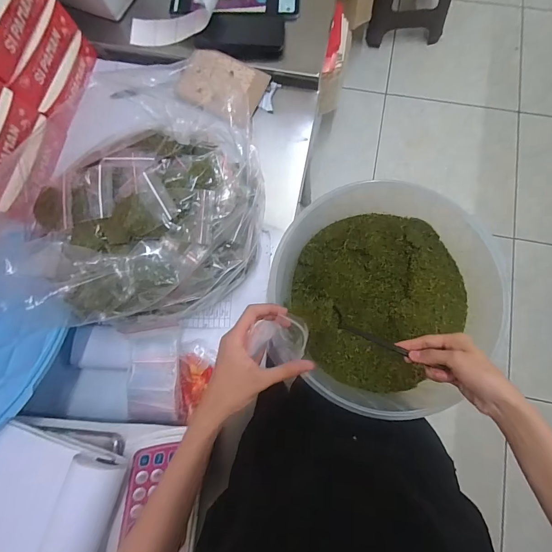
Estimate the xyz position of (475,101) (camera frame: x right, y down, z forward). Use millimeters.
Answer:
(997, -872, 1471)

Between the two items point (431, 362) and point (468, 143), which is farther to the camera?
point (468, 143)

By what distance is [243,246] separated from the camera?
46.5 cm

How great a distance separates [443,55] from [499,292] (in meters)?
1.649

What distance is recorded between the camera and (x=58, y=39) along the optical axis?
553mm

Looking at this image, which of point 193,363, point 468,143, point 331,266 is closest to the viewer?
point 193,363

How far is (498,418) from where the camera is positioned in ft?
1.126

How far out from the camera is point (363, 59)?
153.2 cm

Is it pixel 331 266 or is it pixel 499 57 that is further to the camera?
pixel 499 57

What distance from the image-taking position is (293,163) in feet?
1.874

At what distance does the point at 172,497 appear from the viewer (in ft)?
1.068

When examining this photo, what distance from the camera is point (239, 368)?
0.353m

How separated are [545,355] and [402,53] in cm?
163.8

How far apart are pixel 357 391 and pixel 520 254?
1.467 meters

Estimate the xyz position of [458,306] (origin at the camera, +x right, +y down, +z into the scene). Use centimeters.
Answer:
(31.3, 5.0, 54.0)

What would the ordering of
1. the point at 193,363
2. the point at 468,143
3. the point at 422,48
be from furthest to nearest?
1. the point at 422,48
2. the point at 468,143
3. the point at 193,363

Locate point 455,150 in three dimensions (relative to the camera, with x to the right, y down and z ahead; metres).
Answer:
(0.843, -0.593, 1.413)

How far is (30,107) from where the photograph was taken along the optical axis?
543mm

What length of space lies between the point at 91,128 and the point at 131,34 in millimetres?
207

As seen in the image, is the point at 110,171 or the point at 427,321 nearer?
the point at 110,171

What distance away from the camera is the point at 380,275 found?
0.596m

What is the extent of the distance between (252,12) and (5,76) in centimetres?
42.7

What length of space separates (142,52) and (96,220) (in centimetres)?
41.7
